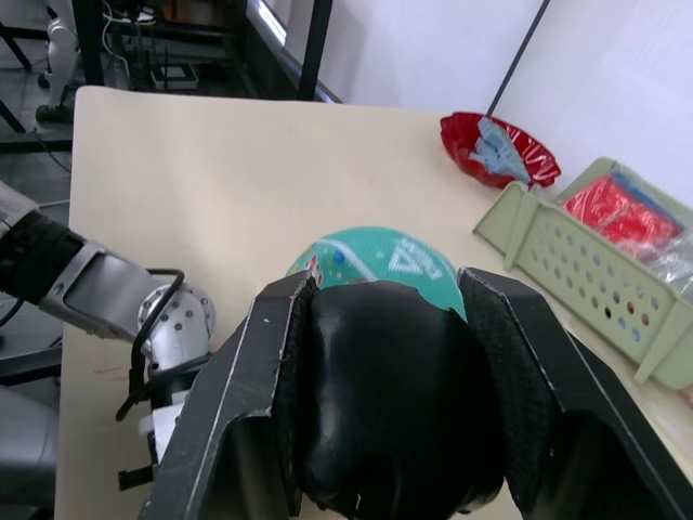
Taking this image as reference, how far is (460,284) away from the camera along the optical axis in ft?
0.311

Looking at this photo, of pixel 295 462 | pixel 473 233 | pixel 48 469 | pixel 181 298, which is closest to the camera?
pixel 295 462

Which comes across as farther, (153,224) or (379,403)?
(153,224)

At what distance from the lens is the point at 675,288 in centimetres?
47.6

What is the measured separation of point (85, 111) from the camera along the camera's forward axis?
2.088 ft

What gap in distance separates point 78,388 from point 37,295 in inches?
4.09

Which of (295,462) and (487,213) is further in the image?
(487,213)

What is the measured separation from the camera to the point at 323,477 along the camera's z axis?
65mm

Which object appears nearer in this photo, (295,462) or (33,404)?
(295,462)

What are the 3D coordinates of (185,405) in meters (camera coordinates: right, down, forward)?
(-0.024, 0.021, 0.061)

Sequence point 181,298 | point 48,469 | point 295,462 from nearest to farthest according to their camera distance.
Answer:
point 295,462 < point 181,298 < point 48,469

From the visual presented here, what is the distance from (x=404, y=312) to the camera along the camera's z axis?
8.1 cm

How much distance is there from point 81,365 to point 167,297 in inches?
5.08

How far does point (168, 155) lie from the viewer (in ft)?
1.981

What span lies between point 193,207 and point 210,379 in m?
0.515

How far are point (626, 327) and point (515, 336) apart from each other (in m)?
0.508

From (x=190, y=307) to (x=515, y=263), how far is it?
42.5 cm

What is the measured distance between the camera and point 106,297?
0.316 m

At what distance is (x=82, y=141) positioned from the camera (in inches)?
23.00

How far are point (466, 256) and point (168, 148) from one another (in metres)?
0.456

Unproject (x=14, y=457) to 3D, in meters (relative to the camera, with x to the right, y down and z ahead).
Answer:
(-0.359, 0.213, 0.441)

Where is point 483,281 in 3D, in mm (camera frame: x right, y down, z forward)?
(26, 5, 82)

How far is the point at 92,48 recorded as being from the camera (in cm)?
117.2
